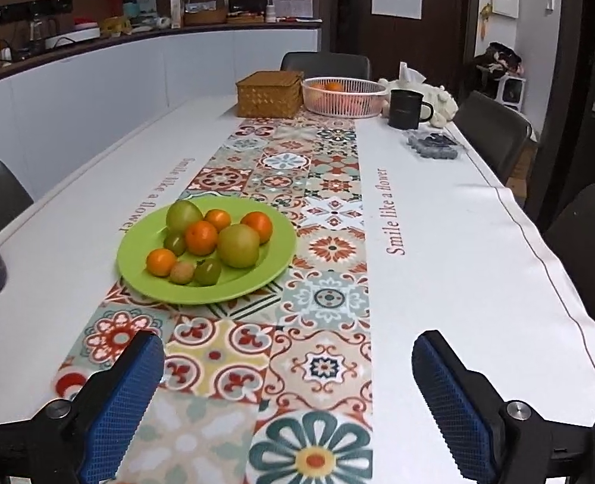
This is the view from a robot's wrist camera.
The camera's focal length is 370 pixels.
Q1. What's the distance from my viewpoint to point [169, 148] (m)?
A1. 0.779 m

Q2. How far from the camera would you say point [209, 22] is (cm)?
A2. 184.2 cm

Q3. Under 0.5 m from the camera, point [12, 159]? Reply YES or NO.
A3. NO

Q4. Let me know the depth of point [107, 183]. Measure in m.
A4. 0.629 m

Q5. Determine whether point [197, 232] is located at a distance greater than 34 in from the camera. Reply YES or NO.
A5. NO

